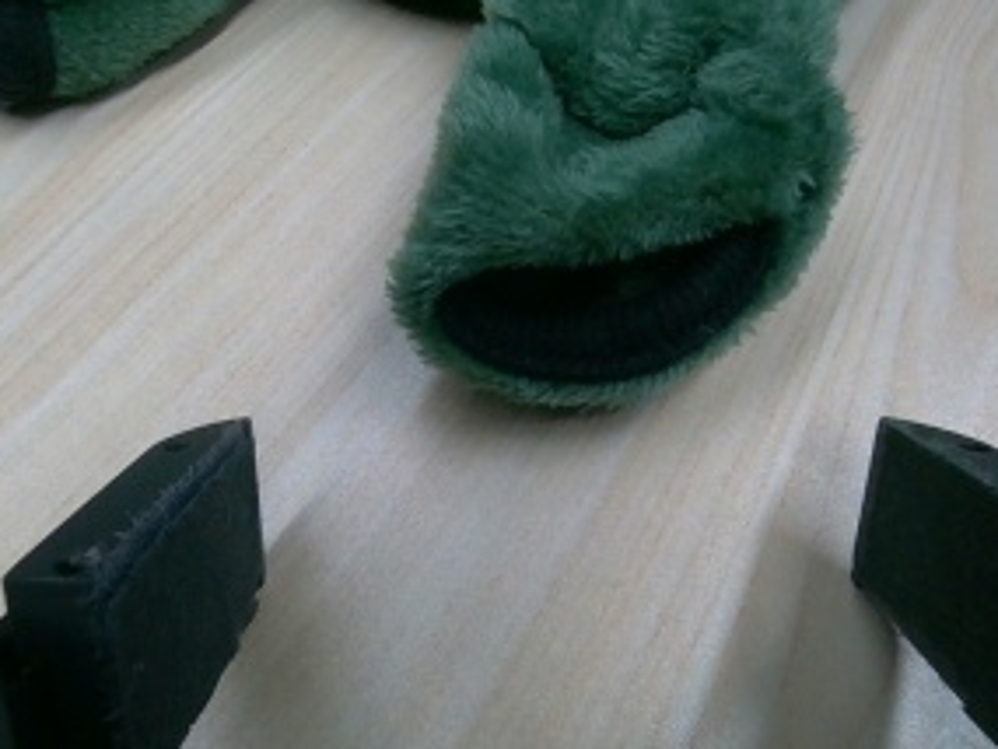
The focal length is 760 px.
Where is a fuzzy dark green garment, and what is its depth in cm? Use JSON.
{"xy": [635, 176], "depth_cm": 9.3}
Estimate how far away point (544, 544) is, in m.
0.105
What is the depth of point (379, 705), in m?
0.096
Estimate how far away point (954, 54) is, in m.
0.152
